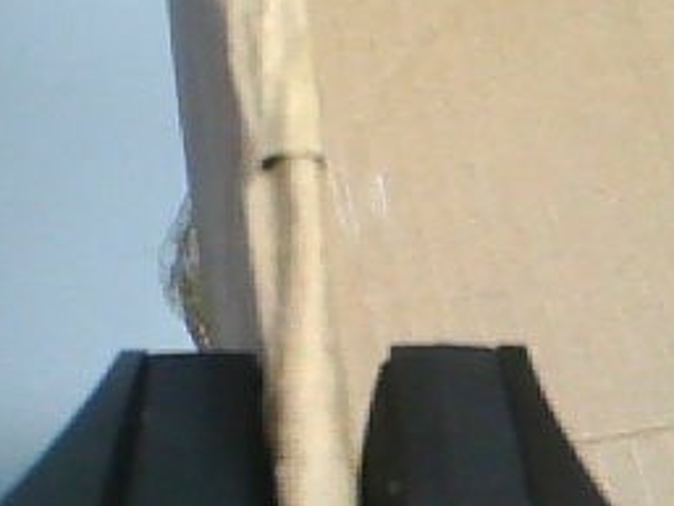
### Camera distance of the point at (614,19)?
336 mm

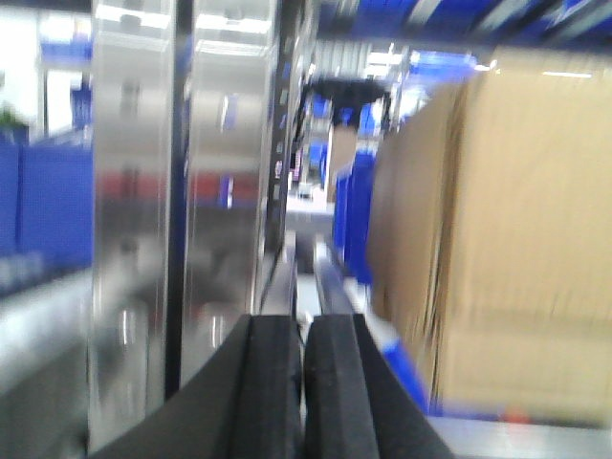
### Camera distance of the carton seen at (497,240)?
280 mm

